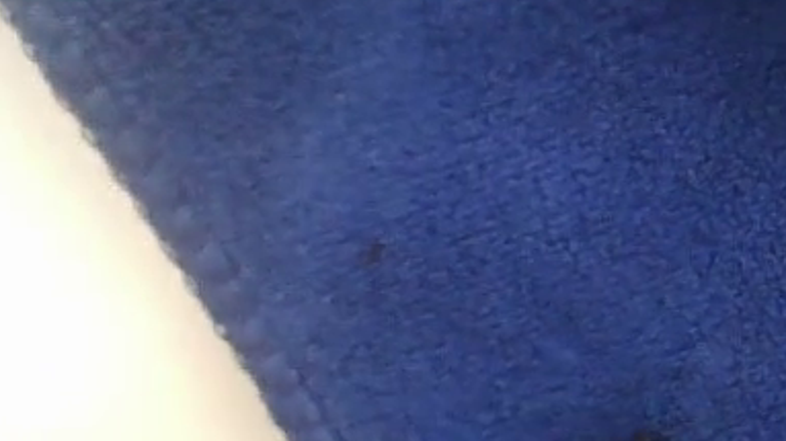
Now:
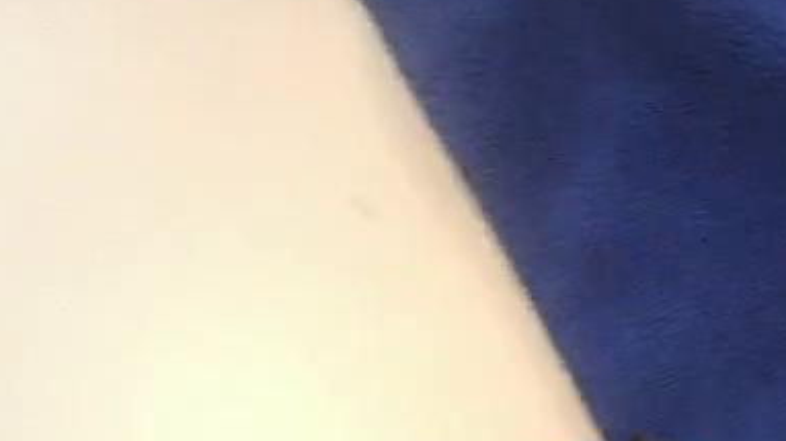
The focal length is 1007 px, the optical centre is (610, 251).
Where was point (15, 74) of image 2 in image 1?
out of view
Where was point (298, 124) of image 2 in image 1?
out of view
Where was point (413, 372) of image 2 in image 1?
out of view
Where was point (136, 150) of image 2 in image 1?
out of view
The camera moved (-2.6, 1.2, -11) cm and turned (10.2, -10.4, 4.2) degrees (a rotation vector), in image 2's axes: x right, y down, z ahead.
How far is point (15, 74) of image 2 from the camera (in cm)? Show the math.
Same point in image 1: out of view, so can't triangulate
Depth ≈ 24.0 cm
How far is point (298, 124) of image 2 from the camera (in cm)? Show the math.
Same point in image 1: out of view, so can't triangulate
Depth ≈ 23.8 cm
